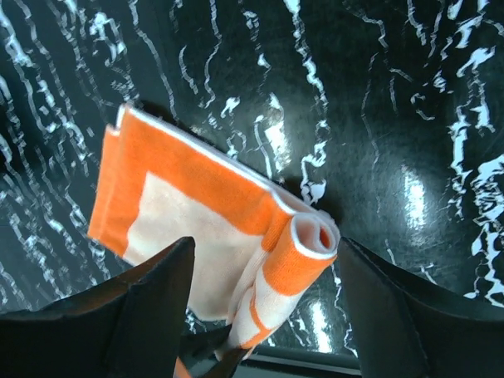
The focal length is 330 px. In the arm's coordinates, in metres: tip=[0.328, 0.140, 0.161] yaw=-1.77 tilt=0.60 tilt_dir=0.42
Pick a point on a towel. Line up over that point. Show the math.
Towel: at (168, 187)
Where the gripper would land: (333, 162)
Offset right in the picture ~ -0.159 m
Offset up in the picture ~ -0.034 m
Picture right, in the arm's axes = (cos(yaw), sin(yaw)) = (cos(-1.77), sin(-1.77)) = (-0.198, -0.980)
Picture up, in the arm's axes = (-sin(yaw), cos(yaw)) = (0.980, -0.198)
Move = offset right * picture right + offset up * picture up = -0.159 * (-0.198, -0.980) + (-0.034) * (0.980, -0.198) = (-0.002, 0.163) m
Target = tip + move = (0.328, 0.140) + (-0.002, 0.163) = (0.326, 0.303) m
Length of the move = sqrt((-0.002)**2 + 0.163**2) = 0.163 m
Lined up already (within 0.02 m)? 0.163 >= 0.02, so no
